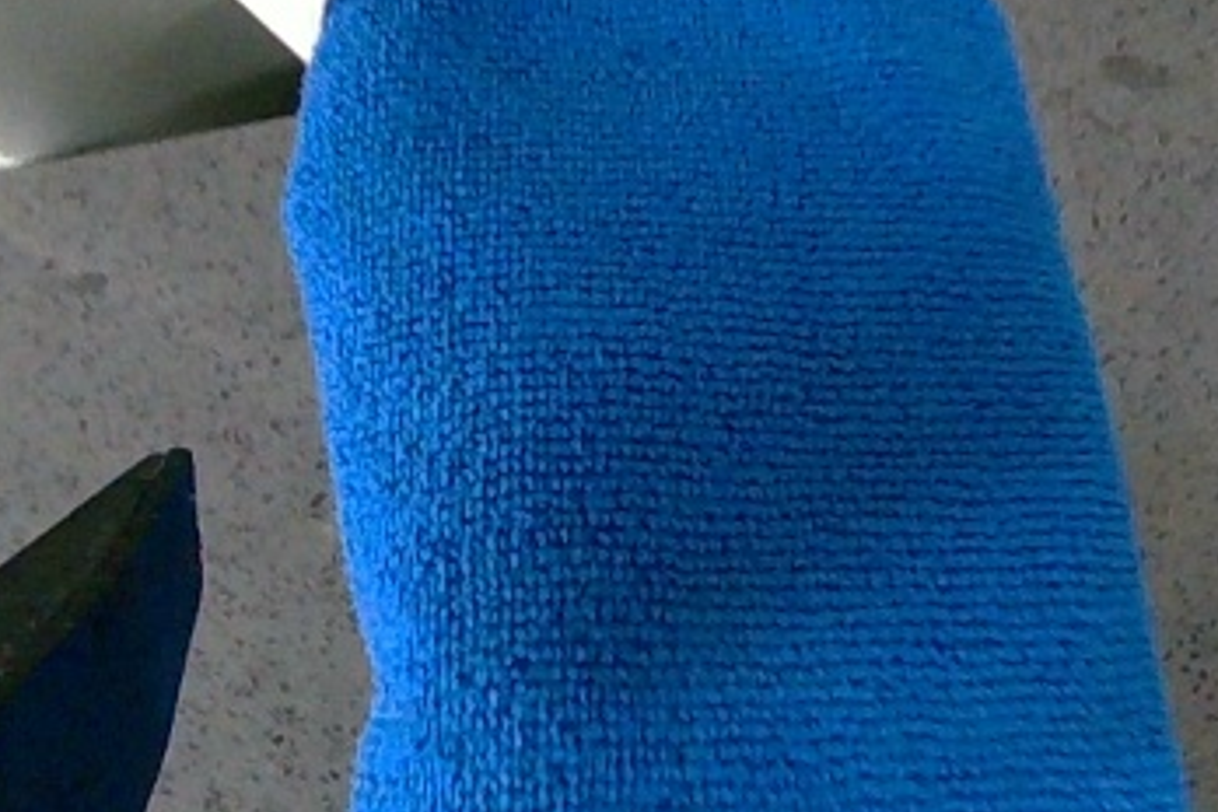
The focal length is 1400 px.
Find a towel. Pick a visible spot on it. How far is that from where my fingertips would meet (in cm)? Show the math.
Where the fingertips would meet: pixel (743, 514), depth ≈ 10.2 cm
Towel: pixel (768, 726), depth ≈ 15.3 cm
Ahead = object depth - fingertip depth = 15.3 - 10.2 = 5.1 cm
Right of the fingertips ≈ 0.7 cm
Down from the fingertips ≈ 3.4 cm
Straight-line distance = sqrt(ahead^2 + right^2 + down^2) = sqrt(5.1^2 + 0.7^2 + 3.4^2) = 6.2 cm
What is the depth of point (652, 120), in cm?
19.0
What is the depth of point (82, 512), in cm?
9.2
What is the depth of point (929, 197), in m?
0.188
